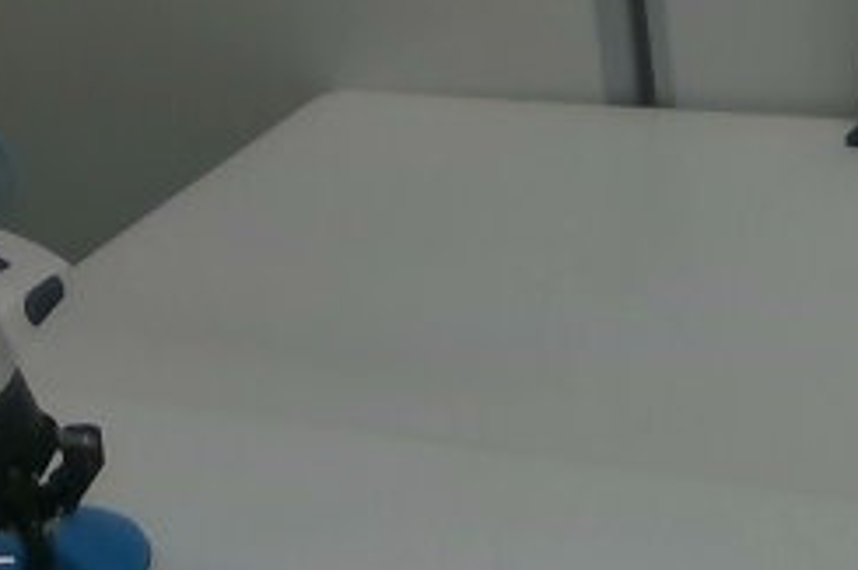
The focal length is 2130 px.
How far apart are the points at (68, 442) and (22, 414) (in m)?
0.052
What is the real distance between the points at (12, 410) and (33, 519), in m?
0.116
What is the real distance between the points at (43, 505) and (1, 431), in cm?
10.4
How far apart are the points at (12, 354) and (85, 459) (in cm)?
10.3
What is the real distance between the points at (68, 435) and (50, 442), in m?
0.017
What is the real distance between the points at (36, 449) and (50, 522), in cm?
7.8
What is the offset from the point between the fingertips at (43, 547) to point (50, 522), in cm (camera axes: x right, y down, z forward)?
1.2, -1.5, -2.9
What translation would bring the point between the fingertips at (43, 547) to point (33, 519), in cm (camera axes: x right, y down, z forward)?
0.5, -1.7, -4.4
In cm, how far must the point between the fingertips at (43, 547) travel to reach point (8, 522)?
4.9
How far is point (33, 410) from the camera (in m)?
1.253
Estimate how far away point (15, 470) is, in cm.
127.3
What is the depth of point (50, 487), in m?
1.326
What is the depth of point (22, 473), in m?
1.277
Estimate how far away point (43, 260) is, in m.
1.219
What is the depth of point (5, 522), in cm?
132.1
